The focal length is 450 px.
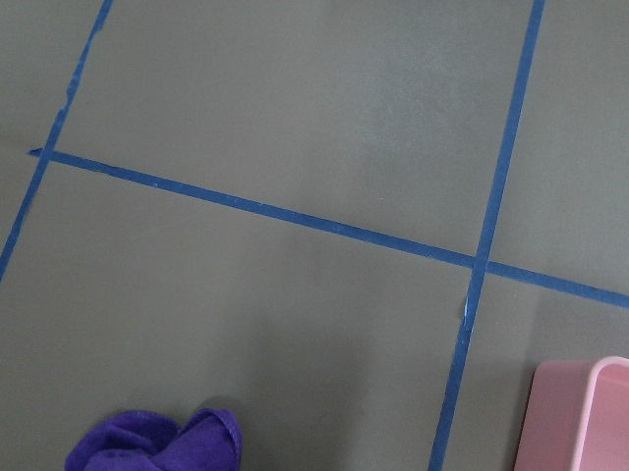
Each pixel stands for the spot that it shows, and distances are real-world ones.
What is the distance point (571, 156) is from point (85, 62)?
0.454 metres

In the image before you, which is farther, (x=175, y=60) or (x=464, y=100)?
(x=175, y=60)

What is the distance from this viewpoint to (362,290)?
37.8 centimetres

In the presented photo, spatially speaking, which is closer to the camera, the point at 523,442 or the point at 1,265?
the point at 523,442

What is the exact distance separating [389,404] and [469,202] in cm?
17.9

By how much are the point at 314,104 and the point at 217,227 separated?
0.461ft

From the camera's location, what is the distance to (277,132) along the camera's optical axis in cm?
40.9

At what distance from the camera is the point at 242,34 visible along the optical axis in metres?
0.430

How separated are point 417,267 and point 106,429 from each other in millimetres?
281

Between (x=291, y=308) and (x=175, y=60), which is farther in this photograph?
(x=175, y=60)

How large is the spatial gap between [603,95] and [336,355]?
0.321 m

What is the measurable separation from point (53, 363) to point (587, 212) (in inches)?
18.37

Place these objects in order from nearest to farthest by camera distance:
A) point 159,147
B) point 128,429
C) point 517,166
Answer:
point 128,429, point 517,166, point 159,147

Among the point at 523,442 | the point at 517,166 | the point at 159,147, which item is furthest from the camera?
the point at 159,147

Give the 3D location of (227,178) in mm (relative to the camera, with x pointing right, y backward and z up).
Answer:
(-79, -405, 50)

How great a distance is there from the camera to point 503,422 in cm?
35.1

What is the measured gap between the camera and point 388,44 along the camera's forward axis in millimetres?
417

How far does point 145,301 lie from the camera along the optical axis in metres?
0.390

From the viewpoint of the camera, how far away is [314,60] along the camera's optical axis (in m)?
0.420

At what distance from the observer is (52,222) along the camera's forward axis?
1.344 feet

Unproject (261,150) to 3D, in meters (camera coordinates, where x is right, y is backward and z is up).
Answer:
(-0.048, -0.408, 0.075)

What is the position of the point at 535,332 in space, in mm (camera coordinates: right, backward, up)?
(175, -361, -78)

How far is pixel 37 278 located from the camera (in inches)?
15.80
